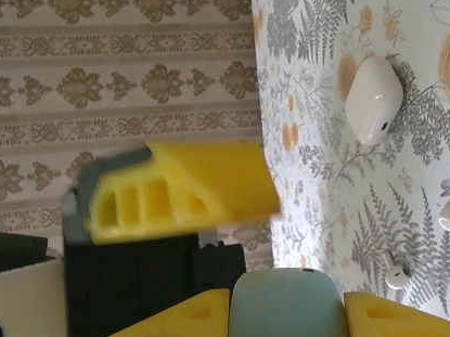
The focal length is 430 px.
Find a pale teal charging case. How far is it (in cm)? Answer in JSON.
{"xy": [290, 336], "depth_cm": 7.8}
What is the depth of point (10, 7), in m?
0.679
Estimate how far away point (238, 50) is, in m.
0.776
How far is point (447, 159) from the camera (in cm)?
24.1
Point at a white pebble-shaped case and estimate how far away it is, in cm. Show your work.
Pixel: (373, 98)
Edges: (358, 140), (389, 62)
Size in the image = √((389 - 358)² + (140 - 62)²) = 84 px
True size ≈ 6.0 cm
Depth = focal length × true size / size in the image = 430 × 6.0 / 84 = 30.7 cm
